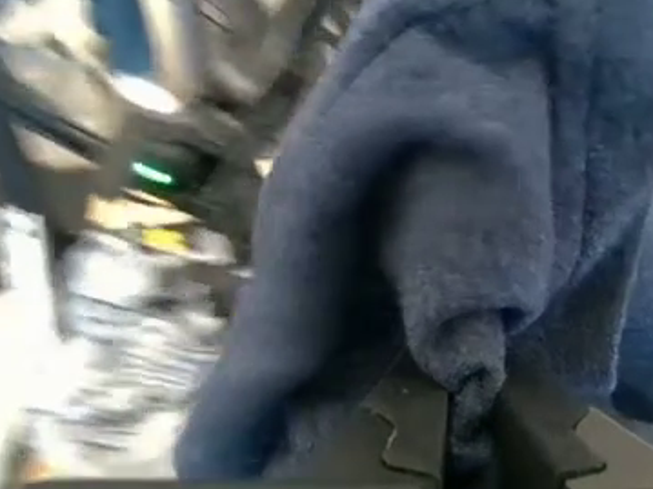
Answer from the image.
### is the surface at (x=215, y=431) more distant from the lens than the surface at (x=10, y=228)
a: Yes
b: No
b

### distance from camera to the surface at (x=151, y=142)?
a: 12.2 cm
b: 47.6 cm
c: 24.1 cm
b

### What is the distance between the camera and the surface at (x=342, y=97)?
a: 2.5 cm
b: 5.0 cm
c: 9.7 cm
d: 1.3 cm
c

### Please report the distance between the lens and the surface at (x=271, y=426).
a: 17.7 cm
b: 10.4 cm
b

### depth of the surface at (x=333, y=317)
a: 10.0 cm
b: 14.9 cm
c: 22.4 cm
d: 33.4 cm
a

### What's the camera's distance to the surface at (x=359, y=235)?
a: 4.8 cm
b: 9.8 cm
b

